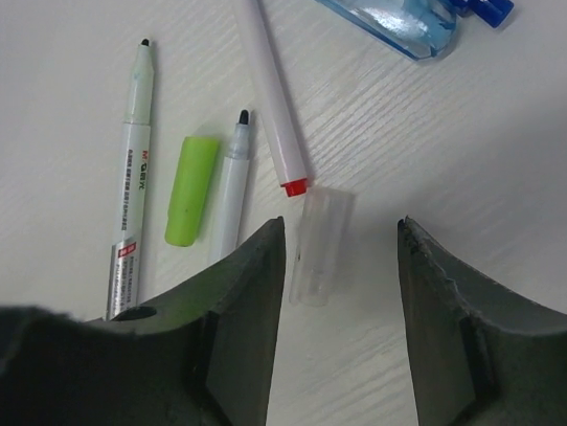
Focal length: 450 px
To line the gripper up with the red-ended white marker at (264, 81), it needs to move 3 cm left.
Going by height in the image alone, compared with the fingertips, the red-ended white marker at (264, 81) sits higher.
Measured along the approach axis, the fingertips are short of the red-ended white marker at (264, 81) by 4 cm.
